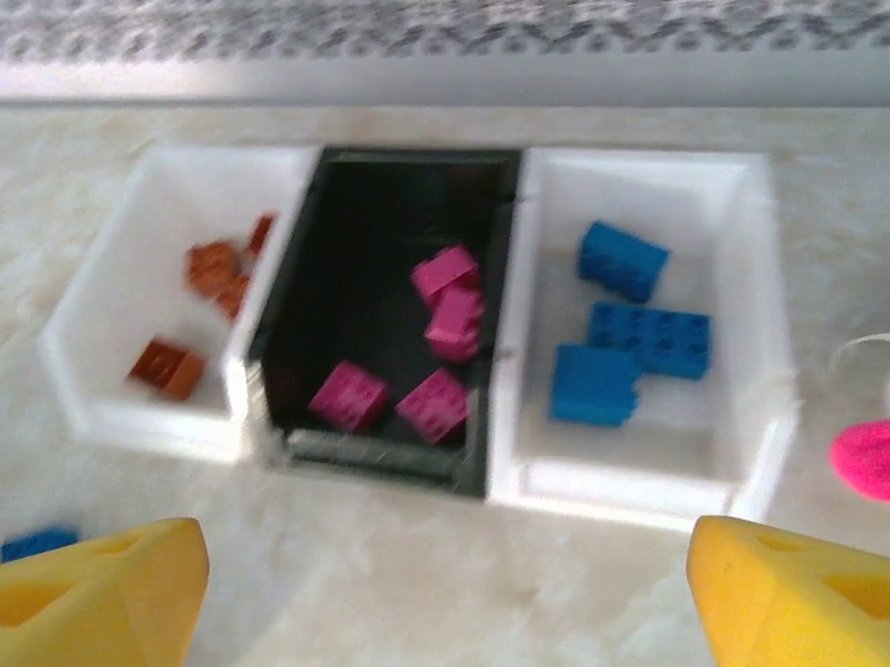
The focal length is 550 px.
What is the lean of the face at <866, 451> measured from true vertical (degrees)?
70

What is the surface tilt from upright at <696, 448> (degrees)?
85

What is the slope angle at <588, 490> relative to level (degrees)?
46

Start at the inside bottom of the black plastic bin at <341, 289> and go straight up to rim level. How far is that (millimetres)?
75

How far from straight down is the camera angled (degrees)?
29

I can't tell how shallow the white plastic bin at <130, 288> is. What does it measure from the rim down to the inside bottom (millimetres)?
76

